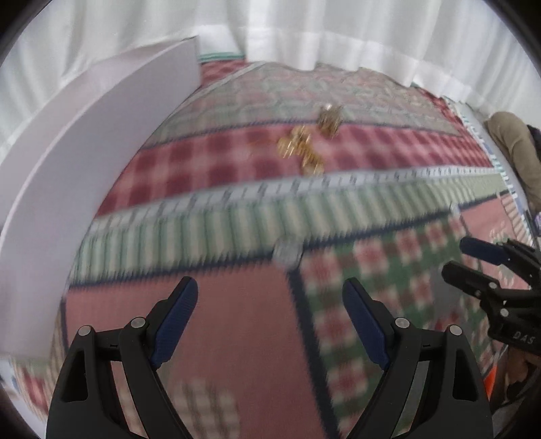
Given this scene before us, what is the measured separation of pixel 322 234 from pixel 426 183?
0.589ft

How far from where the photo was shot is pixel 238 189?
195 mm

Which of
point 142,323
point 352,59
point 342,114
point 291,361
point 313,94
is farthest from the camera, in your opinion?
point 352,59

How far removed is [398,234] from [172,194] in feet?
0.755

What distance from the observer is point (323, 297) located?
0.153 meters

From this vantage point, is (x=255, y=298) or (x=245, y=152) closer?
(x=255, y=298)

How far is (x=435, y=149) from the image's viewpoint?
10.14 inches

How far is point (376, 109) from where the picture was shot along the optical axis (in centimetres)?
29.1

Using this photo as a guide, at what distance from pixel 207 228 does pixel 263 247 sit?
52 millimetres

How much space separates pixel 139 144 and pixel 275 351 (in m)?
0.275

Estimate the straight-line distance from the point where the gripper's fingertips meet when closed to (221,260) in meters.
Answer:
0.050

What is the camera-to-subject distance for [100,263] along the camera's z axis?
0.154 m

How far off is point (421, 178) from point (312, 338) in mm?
239

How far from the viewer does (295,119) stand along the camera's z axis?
253mm

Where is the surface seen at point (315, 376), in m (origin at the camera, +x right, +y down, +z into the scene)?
(0.036, 0.115, 0.124)

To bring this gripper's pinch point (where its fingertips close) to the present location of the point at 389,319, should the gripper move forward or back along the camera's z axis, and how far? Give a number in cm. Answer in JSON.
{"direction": "back", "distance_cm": 6.0}

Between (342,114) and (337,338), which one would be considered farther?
(342,114)

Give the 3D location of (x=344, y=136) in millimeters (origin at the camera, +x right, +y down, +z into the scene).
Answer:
(98, -114, 243)

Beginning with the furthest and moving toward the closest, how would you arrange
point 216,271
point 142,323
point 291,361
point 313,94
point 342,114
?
1. point 313,94
2. point 342,114
3. point 216,271
4. point 291,361
5. point 142,323

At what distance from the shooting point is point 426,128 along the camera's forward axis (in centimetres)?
28.7

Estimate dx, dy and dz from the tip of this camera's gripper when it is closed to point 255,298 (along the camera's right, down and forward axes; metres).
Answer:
(-0.010, 0.022, 0.021)

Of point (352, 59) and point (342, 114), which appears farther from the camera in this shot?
point (352, 59)

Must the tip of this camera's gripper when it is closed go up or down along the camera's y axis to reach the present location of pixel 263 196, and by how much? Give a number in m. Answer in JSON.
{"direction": "up", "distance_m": 0.060}

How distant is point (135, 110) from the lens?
0.610ft

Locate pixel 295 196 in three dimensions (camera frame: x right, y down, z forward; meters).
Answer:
(0.025, -0.026, 0.195)

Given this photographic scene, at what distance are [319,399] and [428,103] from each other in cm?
64.1

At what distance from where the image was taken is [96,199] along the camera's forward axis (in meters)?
0.174
